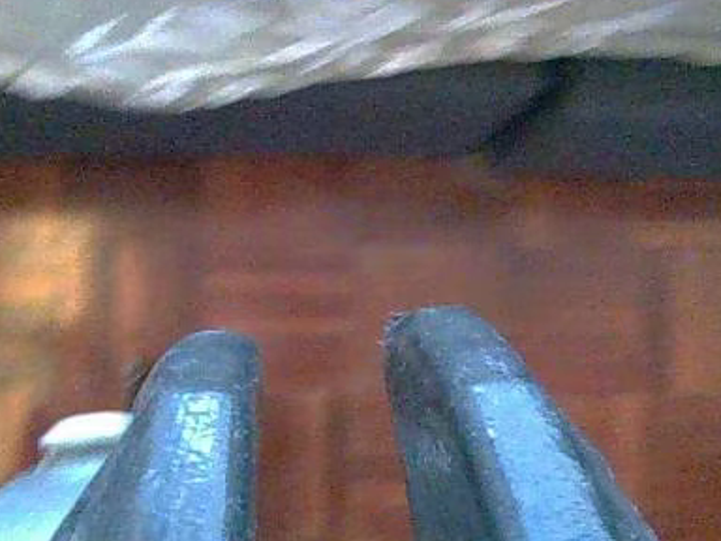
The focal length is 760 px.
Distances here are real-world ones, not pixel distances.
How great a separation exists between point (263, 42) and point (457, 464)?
33.2 centimetres

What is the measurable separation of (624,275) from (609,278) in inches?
0.70

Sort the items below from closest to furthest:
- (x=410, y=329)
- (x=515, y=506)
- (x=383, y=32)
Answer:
(x=515, y=506) < (x=410, y=329) < (x=383, y=32)

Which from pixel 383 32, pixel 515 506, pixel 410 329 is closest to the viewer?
pixel 515 506

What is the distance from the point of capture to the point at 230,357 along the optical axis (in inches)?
3.17

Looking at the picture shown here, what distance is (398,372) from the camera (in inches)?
3.81

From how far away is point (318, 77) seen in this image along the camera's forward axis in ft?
1.349

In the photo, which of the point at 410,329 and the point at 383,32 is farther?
the point at 383,32

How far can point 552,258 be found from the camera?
2.789 feet

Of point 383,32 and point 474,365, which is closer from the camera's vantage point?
point 474,365

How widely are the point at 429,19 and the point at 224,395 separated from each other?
1.089 ft

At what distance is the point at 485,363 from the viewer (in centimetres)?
7.8

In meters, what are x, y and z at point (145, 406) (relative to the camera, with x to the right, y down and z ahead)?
(-0.021, 0.013, 0.071)

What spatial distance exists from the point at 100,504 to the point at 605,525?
0.041 metres

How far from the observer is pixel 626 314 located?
86.0cm

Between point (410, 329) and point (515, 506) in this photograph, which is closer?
point (515, 506)

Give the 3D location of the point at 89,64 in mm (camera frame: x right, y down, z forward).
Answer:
(-136, -102, 371)

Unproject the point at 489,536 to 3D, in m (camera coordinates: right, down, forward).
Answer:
(0.010, 0.022, 0.060)

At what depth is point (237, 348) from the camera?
8.4cm

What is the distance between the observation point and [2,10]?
32.4 centimetres

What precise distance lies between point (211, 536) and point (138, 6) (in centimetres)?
32.0

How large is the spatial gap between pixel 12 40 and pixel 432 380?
1.115 ft

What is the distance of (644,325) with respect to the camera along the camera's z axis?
861 mm
